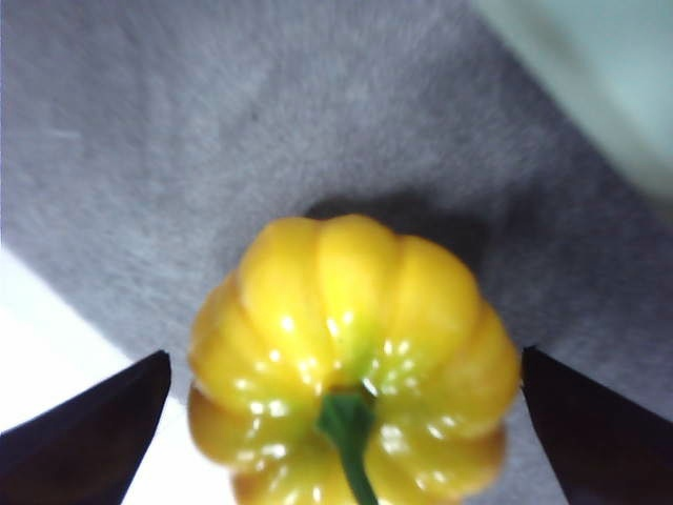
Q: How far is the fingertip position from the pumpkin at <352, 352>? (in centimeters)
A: Something like 3.0 cm.
